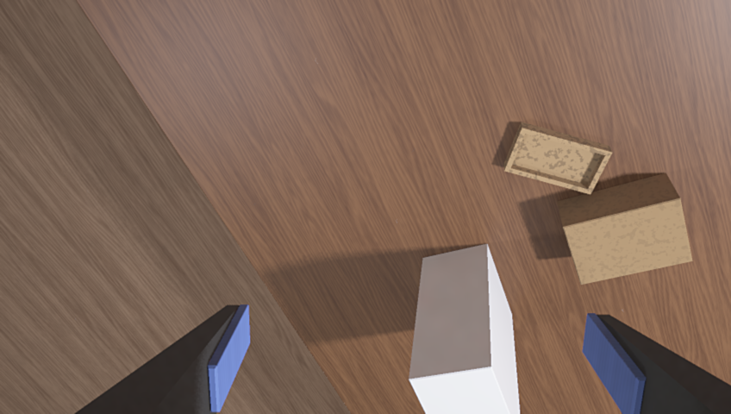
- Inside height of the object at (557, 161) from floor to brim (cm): 0.8
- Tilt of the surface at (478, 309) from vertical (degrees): 0
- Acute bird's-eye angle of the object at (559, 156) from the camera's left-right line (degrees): 13
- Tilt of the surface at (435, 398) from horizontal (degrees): 0
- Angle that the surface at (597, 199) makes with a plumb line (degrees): 0
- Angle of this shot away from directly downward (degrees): 34
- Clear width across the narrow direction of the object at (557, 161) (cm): 3.3
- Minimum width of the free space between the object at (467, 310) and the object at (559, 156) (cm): 8.2
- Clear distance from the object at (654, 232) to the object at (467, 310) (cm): 7.0
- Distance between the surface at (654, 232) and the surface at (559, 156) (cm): 9.4
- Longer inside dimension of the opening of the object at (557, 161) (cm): 6.6
